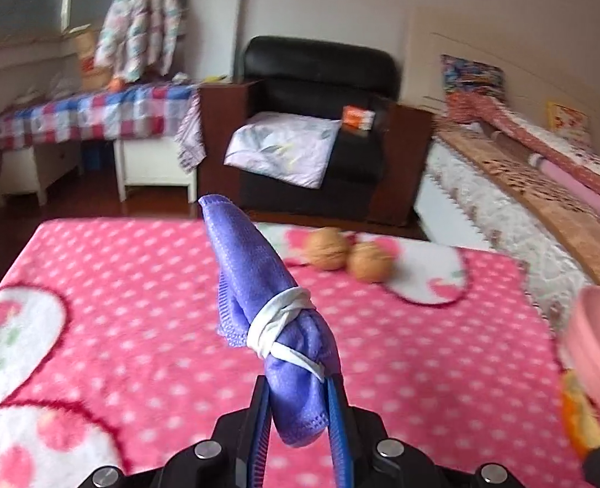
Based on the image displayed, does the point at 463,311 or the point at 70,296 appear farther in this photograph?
the point at 463,311

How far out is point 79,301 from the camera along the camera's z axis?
21.9 centimetres

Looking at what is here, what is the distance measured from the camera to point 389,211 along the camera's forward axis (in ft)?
4.70

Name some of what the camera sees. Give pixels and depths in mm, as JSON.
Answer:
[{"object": "pink dotted blanket", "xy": [137, 312], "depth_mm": 220}, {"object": "rolled purple cloth", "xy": [272, 312], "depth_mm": 116}]

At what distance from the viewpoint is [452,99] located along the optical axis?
155.7 centimetres

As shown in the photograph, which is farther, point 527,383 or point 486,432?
point 527,383

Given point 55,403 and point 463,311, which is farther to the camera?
point 463,311

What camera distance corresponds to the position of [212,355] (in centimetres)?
19.9

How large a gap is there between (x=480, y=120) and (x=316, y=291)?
152.9 cm

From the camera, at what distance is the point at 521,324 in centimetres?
25.4

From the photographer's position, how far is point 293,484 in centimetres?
13.4

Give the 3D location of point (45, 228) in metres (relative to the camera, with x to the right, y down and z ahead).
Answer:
(-0.267, -0.029, 0.287)

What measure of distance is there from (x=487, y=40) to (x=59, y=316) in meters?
2.20

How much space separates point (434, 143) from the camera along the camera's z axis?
49.94 inches

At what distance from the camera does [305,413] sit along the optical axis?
4.06 inches

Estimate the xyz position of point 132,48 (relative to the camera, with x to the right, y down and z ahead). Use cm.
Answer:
(-76.4, -95.3, 127.1)

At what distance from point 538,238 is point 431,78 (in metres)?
1.36

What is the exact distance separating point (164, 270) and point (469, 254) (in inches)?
11.73
